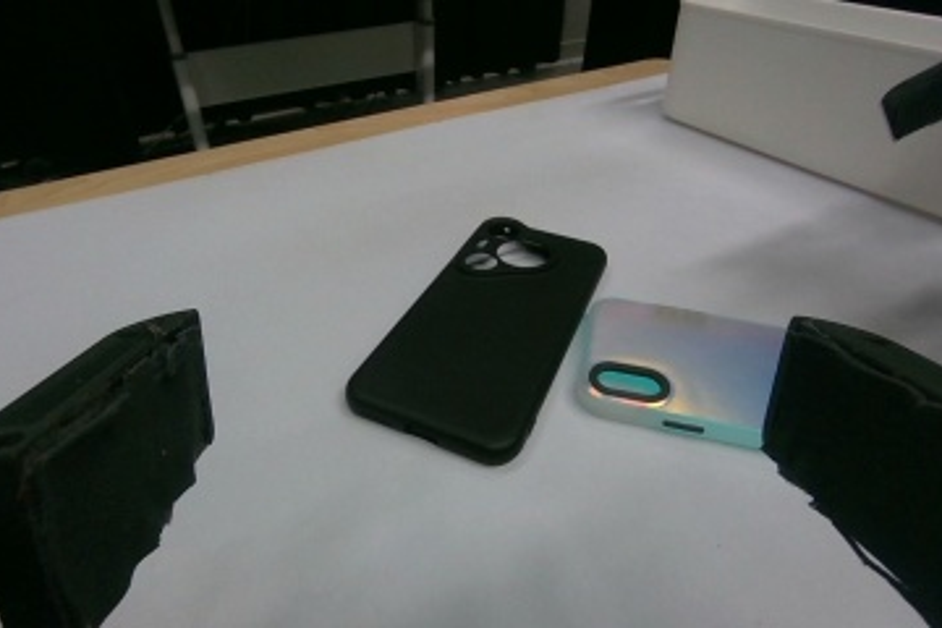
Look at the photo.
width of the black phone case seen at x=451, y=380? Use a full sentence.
The width of the black phone case seen at x=451, y=380 is 0.073 m.
